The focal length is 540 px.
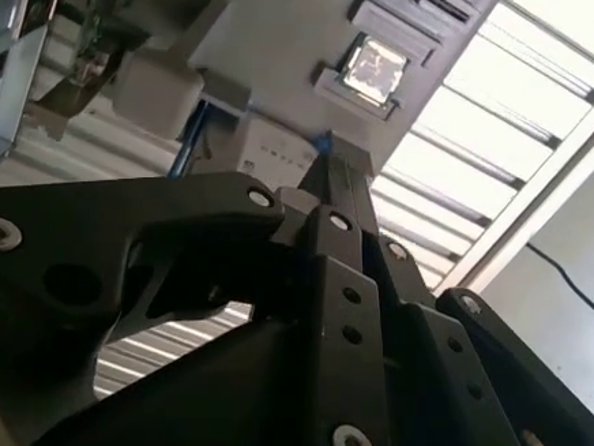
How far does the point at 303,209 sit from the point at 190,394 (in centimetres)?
6.2

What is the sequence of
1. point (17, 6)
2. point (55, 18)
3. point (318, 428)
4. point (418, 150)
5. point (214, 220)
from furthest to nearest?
point (418, 150) > point (55, 18) > point (17, 6) > point (214, 220) > point (318, 428)

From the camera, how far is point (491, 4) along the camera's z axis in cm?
31.6

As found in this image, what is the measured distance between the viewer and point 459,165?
0.388 meters

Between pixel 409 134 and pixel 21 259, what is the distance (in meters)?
0.332

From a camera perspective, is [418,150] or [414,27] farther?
[418,150]

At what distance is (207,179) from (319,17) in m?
0.246

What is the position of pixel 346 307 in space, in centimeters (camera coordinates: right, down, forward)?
(0.8, 1.3, 8.7)

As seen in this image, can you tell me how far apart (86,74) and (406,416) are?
25.9 cm

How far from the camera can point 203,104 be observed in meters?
0.329

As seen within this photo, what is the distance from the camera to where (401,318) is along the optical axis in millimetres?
98

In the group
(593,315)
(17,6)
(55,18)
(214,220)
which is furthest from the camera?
(593,315)

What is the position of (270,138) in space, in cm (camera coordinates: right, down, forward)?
(-1.6, -5.3, 33.7)

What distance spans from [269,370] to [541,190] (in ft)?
1.232

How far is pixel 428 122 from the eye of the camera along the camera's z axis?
368mm

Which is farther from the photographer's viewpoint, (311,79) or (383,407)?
(311,79)

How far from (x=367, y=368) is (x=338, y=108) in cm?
29.7

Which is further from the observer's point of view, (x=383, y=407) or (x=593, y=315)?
(x=593, y=315)

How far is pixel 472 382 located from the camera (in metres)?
0.082

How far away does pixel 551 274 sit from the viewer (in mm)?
1408

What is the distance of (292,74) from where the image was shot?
13.56 inches

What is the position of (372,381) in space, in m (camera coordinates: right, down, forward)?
(0.010, 0.022, 0.074)

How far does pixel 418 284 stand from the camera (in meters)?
0.112
